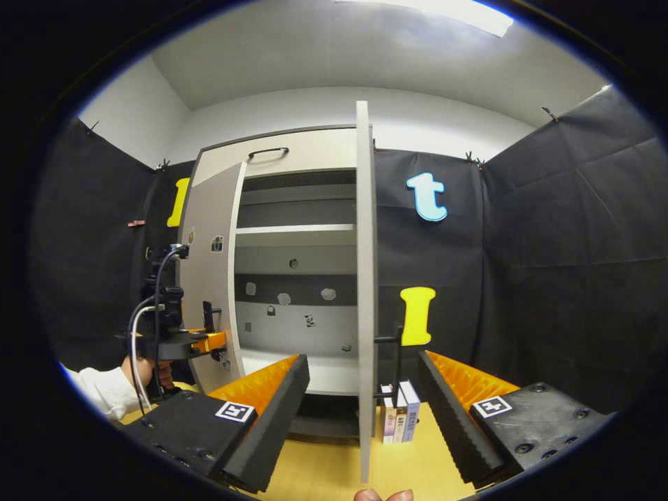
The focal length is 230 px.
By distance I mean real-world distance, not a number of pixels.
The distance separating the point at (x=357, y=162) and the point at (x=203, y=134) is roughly 53.1 centimeters.
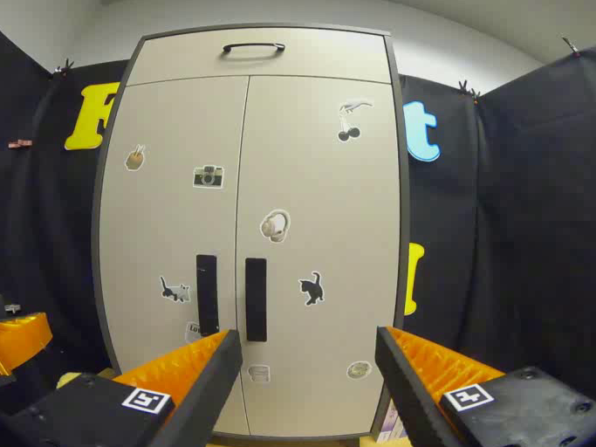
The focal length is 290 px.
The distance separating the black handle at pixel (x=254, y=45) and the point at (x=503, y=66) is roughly 184.4 centimeters.
